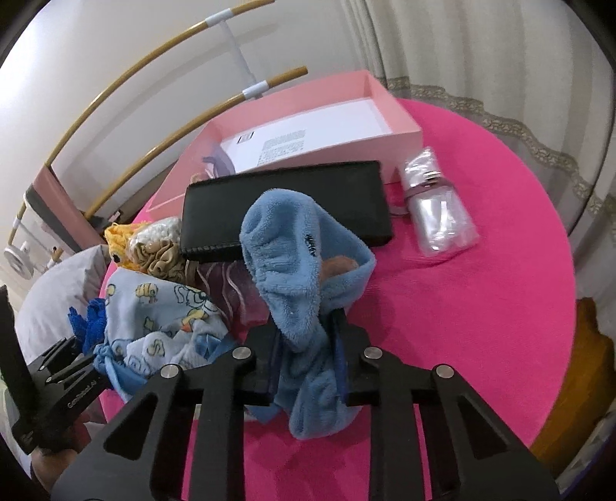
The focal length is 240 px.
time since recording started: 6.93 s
what is distance between the spot at pixel x=330, y=418 and the point at x=297, y=276
Answer in inches. Answer in JSON.
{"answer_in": 2.5}
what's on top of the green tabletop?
the tabletop is actually pink, with cloths, a box and a black case on it
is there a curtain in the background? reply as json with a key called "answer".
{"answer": "yes"}
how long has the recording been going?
6.93 s
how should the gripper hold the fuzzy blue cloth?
pinch a fold gently
